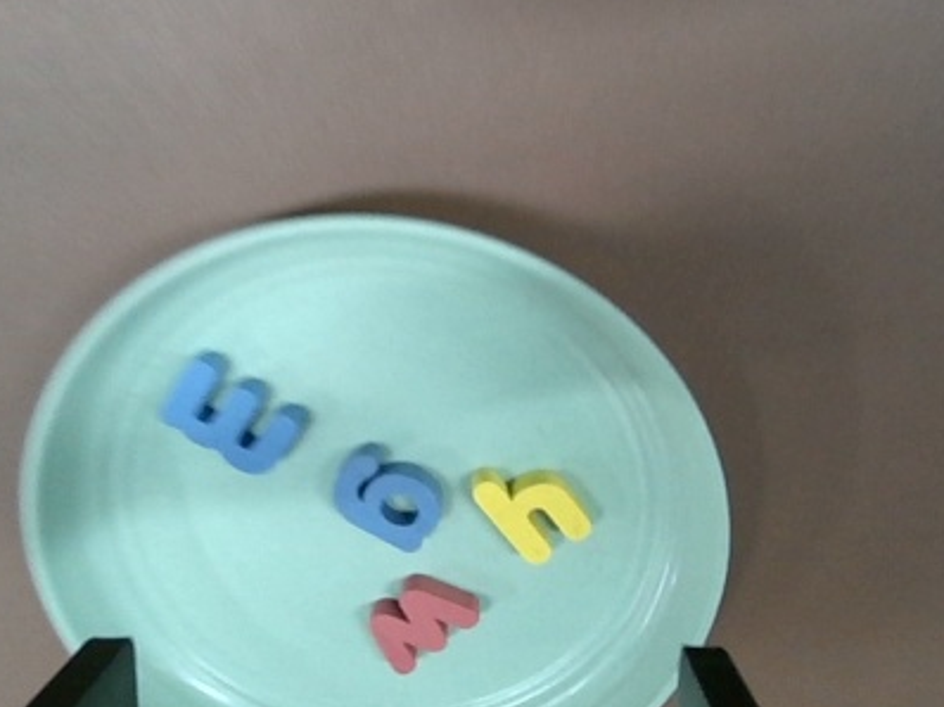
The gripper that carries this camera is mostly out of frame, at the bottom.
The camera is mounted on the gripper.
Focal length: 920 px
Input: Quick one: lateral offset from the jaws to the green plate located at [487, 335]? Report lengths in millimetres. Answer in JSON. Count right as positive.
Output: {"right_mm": 16}
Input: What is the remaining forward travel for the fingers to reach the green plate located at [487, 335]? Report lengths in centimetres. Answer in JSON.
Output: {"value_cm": 10.1}
